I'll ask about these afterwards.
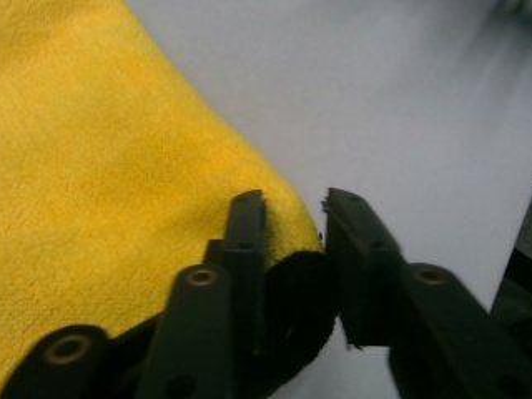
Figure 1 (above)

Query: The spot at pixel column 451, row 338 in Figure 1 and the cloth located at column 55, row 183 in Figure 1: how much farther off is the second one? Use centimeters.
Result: 5.0
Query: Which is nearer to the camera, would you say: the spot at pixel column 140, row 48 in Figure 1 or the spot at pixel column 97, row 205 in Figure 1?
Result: spot at pixel column 97, row 205 in Figure 1
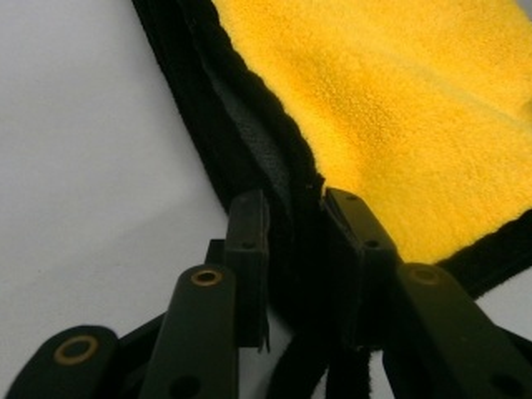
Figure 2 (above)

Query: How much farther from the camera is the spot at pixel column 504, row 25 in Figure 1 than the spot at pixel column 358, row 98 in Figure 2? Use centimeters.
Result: 14.4
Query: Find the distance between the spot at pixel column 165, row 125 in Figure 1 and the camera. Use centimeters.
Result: 12.1
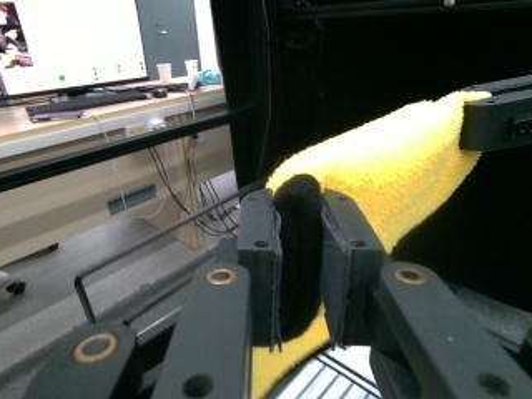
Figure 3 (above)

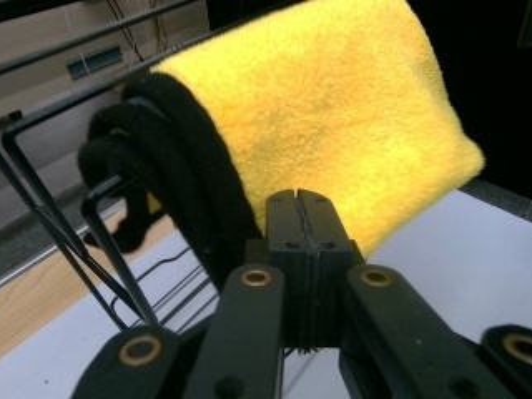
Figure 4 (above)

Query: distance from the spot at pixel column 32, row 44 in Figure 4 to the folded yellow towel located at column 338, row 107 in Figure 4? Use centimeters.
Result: 131.0
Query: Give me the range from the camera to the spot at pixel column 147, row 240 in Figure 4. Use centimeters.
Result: 42.0
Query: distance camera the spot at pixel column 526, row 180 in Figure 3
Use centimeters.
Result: 99.6
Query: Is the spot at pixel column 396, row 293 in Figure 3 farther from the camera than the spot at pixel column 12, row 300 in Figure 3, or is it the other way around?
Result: spot at pixel column 12, row 300 in Figure 3
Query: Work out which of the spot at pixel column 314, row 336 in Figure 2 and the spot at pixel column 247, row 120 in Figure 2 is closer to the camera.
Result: spot at pixel column 314, row 336 in Figure 2
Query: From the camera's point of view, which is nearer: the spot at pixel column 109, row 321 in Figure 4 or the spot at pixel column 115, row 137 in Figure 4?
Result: spot at pixel column 115, row 137 in Figure 4
